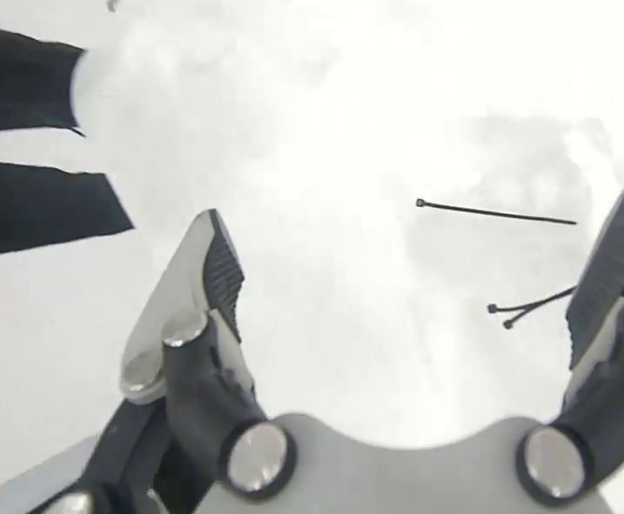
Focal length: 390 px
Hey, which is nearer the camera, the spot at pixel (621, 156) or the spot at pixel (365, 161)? the spot at pixel (621, 156)
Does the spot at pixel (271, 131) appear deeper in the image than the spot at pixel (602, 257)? yes
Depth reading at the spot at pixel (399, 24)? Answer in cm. approx. 23.4 centimetres
